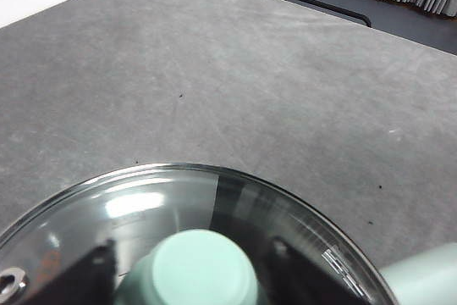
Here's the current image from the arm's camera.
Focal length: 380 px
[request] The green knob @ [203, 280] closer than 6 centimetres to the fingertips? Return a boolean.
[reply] True
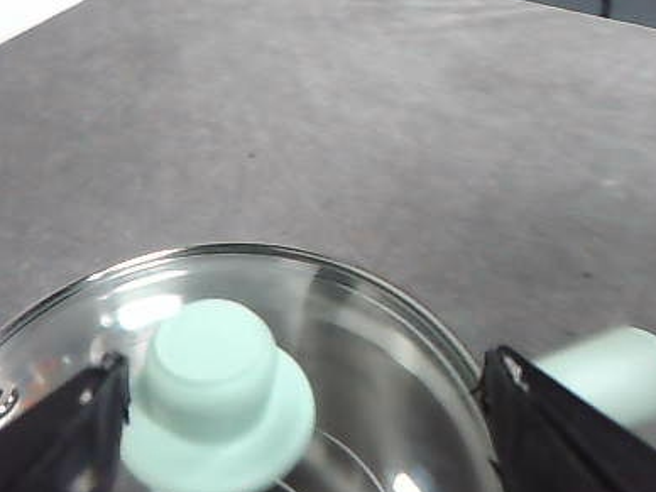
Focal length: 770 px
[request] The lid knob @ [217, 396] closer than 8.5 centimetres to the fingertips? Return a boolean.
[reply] True
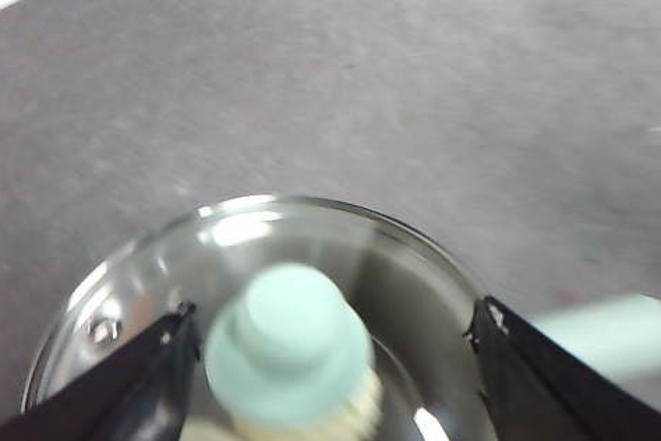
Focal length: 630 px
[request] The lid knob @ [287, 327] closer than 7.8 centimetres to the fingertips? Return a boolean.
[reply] True
